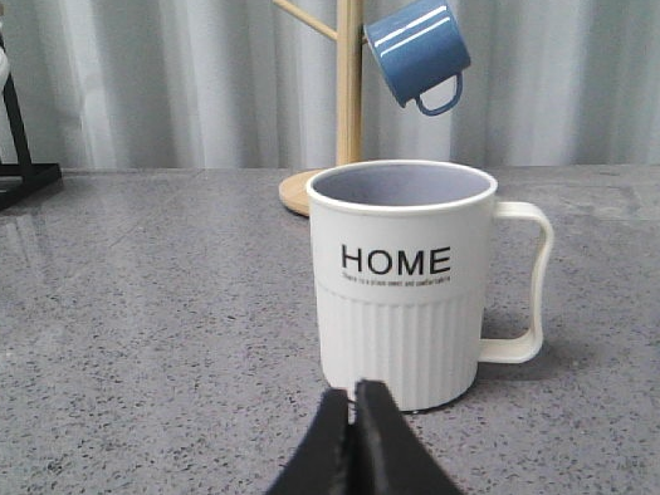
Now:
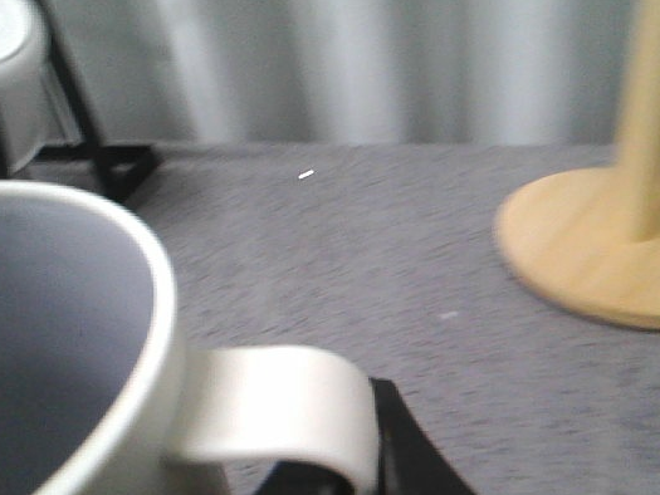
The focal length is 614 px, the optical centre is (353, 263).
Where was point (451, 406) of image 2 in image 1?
[237, 244]
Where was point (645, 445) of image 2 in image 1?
hidden
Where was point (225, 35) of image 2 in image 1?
[118, 94]
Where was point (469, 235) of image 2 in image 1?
[266, 199]
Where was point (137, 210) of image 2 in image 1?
[47, 194]
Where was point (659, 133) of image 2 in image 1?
[345, 125]
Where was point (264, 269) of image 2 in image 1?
[137, 212]
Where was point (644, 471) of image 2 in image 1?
hidden
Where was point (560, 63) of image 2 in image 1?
[327, 120]
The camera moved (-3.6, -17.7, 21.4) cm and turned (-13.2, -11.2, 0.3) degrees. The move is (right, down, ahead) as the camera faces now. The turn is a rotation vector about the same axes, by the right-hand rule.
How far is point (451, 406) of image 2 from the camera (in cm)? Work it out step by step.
Match in image 1: (237, 244)
Lens distortion: small
Without the rotation = (237, 244) rotated by (13.2, 11.2, -0.3) degrees = (357, 100)
Parallax in y = 100 - 406 = -306 px
Pixels from centre = 100 - 263 = -163 px
Depth = (focal length * move down - pixels from centre * move ahead) / parallax = (614 * (-17.7) - (-163) * 21.4) / (-306) = (-10867.8 - (-3488.2)) / (-306) = -7379.6 / (-306) = 24.1 cm
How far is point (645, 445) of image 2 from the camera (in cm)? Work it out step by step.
Match in image 1: hidden, so can't triangulate
Estimated depth ≈ 21.8 cm
